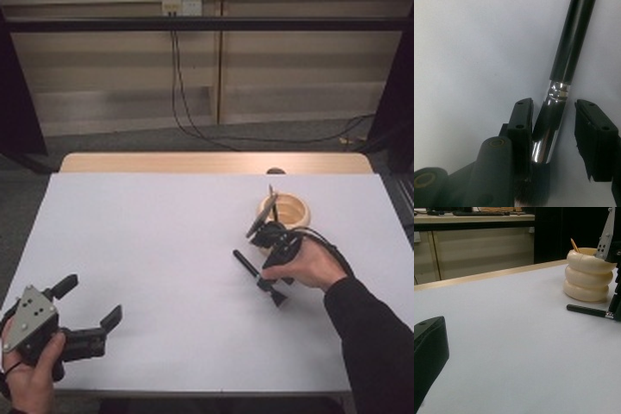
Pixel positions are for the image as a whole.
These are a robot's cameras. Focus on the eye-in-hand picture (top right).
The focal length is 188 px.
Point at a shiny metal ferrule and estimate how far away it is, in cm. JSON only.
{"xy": [551, 125], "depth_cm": 8.8}
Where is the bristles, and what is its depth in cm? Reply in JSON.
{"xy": [534, 192], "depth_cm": 9.2}
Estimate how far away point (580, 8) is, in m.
0.080
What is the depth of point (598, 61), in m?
0.103
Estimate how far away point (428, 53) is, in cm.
11.9
